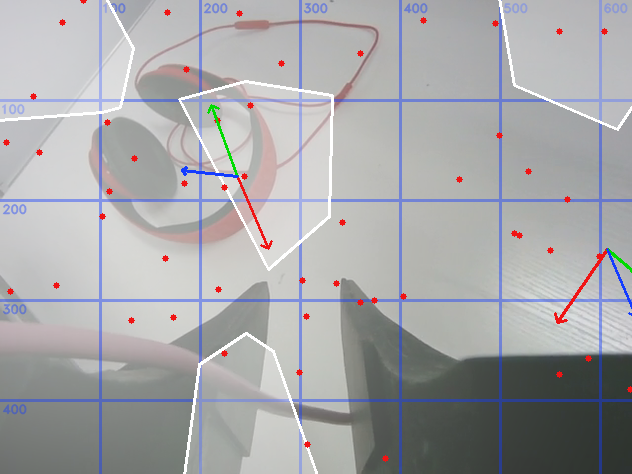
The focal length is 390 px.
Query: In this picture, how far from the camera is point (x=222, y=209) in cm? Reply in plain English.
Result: Close to 35.1 centimetres.
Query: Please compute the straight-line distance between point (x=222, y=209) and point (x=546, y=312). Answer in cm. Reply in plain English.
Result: 27.1 centimetres
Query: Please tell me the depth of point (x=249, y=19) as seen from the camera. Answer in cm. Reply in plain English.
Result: I'd estimate 48.2 centimetres.
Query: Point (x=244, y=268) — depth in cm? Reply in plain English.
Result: That's 36.5 centimetres.
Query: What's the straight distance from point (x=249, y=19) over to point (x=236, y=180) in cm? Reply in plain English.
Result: 22.8 centimetres or so.
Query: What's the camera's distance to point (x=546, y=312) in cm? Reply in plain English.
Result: Somewhere near 27.3 centimetres.
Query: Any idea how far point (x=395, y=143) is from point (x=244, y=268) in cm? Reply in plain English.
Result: I get 18.1 centimetres.
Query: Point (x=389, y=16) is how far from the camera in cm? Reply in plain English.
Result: About 41.2 centimetres.
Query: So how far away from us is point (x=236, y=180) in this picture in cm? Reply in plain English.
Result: Maybe 40.1 centimetres.
